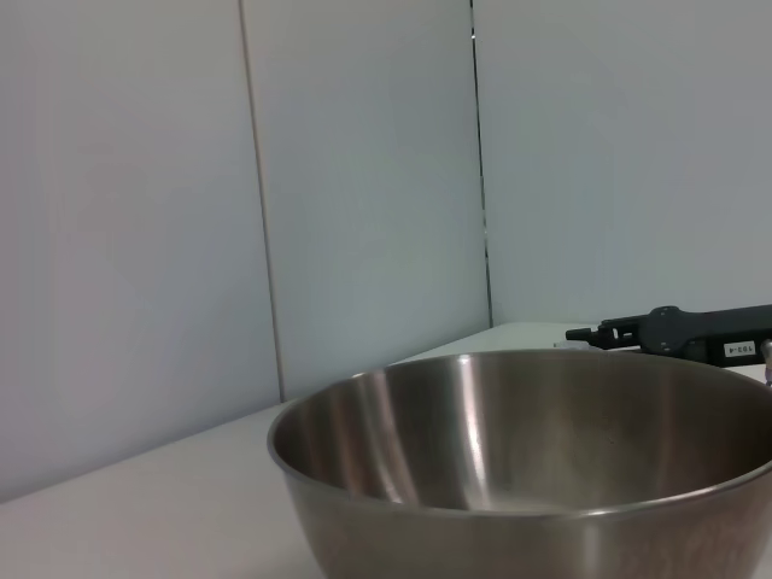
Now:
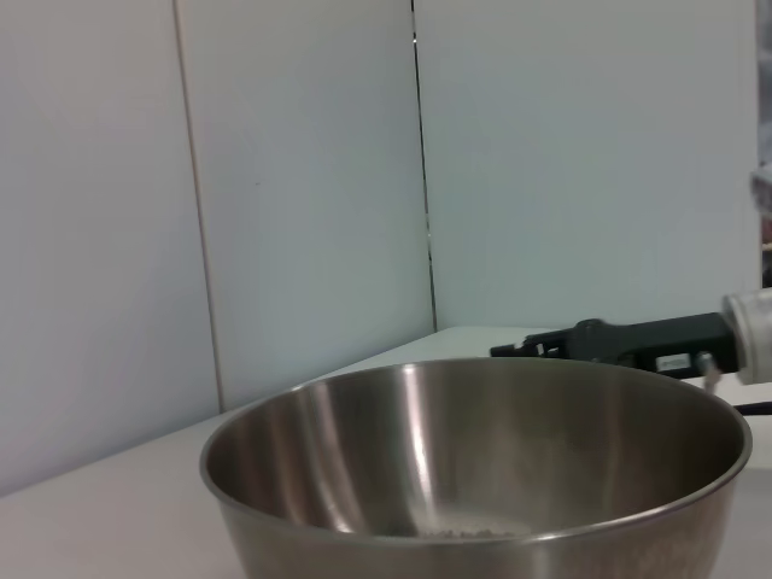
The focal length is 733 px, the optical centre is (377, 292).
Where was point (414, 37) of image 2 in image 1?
[472, 33]
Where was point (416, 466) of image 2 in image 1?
[471, 453]
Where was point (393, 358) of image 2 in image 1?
[450, 349]
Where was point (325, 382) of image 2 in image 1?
[383, 371]
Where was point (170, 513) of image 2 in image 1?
[236, 493]
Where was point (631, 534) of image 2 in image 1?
[678, 514]
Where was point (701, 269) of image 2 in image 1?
[766, 266]
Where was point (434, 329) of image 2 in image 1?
[490, 324]
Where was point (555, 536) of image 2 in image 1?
[604, 511]
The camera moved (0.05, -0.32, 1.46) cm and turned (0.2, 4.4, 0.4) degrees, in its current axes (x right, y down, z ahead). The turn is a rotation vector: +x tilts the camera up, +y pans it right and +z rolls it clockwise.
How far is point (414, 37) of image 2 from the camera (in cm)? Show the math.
Same point in image 1: (472, 33)
Lens distortion: small
Without the rotation = (472, 33) rotated by (-0.2, -4.4, -0.4) degrees = (413, 37)
Disparity in x = 413 - 414 = -1 px, too small to triangulate
Depth by eye ≈ 95.8 cm
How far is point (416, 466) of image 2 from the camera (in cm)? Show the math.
Same point in image 1: (471, 453)
Lens distortion: small
Without the rotation = (471, 453) rotated by (-0.2, -4.4, -0.4) degrees = (415, 454)
Disparity in y = 454 - 466 = -12 px
Pixels from centre = 454 - 292 = 162 px
Depth = (focal length × move down - pixels from centre × move ahead) / disparity = (733 × (-0.32) - 162 × 1.46) / (-12) = (-234.56 - 236.52) / (-12) = -471.08 / (-12) = 39.3 cm
